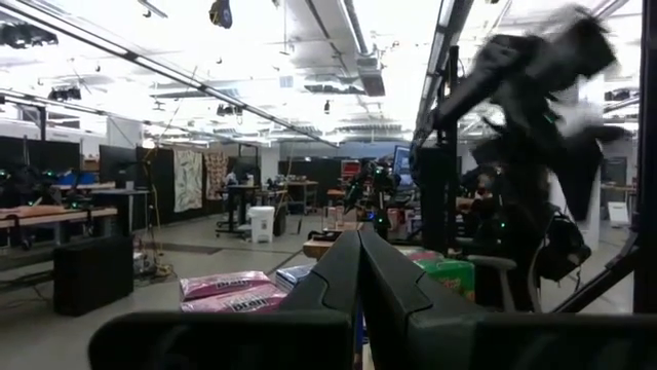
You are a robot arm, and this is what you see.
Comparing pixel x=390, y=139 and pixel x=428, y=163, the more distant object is pixel x=390, y=139.
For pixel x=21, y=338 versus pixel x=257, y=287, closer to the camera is pixel x=257, y=287.
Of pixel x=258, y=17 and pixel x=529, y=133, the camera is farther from pixel x=258, y=17.
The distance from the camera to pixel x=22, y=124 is 4.56 m.
